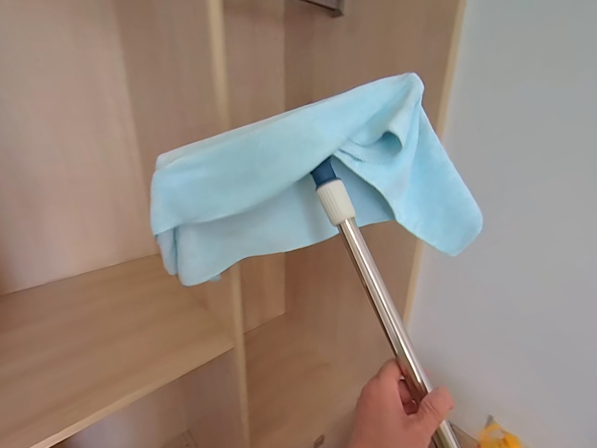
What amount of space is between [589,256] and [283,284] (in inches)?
40.81

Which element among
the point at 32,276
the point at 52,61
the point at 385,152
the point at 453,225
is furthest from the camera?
the point at 32,276

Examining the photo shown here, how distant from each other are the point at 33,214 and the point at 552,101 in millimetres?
1131

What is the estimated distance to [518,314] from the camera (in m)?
0.777

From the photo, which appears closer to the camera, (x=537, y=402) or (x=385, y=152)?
(x=385, y=152)

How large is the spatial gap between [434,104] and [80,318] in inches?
43.44

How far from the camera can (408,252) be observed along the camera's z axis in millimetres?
832

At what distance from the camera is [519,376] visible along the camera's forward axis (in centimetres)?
80.7

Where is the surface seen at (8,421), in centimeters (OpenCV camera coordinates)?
(-59.8, 40.7, 61.1)

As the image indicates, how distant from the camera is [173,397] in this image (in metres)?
1.159

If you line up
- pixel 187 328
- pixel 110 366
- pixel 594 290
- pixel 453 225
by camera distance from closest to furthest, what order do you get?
pixel 453 225 → pixel 594 290 → pixel 110 366 → pixel 187 328

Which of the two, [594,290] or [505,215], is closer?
[594,290]

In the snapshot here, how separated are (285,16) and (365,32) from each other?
35.3cm

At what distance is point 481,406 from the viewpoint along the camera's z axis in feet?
2.930

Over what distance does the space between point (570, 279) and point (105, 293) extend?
1215 mm

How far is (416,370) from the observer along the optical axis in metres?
0.302

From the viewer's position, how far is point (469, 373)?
2.982ft

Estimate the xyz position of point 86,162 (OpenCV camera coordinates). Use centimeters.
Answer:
(-56.7, -16.4, 79.3)

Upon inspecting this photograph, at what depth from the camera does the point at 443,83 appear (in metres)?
0.674

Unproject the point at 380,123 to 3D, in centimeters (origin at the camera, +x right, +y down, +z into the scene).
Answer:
(9.8, -11.9, 35.3)

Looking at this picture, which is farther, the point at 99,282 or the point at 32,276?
the point at 99,282

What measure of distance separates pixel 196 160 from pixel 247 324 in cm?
110.5

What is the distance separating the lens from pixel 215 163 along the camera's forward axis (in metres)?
0.323
